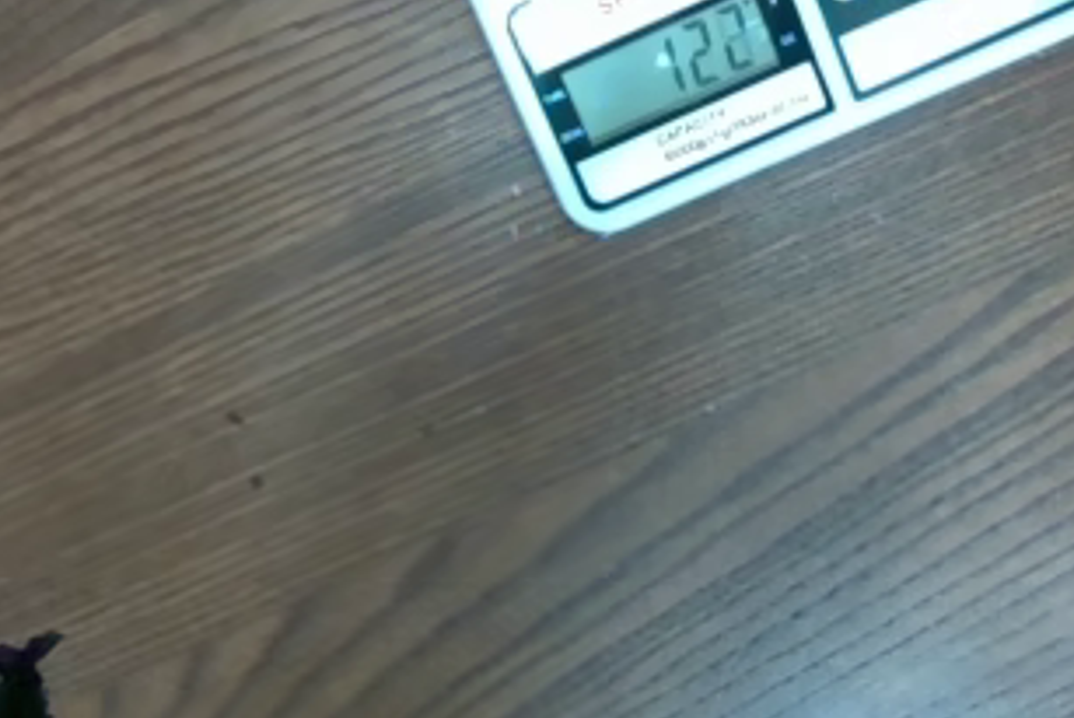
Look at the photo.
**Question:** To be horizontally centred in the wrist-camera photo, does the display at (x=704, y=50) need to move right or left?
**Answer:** left

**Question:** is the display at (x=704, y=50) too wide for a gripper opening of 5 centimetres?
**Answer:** no

